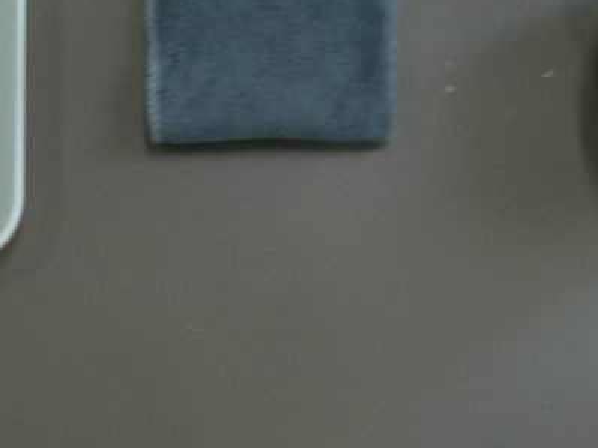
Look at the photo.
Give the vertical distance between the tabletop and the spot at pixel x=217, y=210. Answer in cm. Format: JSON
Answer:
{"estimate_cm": 0.0}
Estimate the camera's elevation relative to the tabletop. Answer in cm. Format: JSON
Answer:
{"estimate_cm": 34.1}
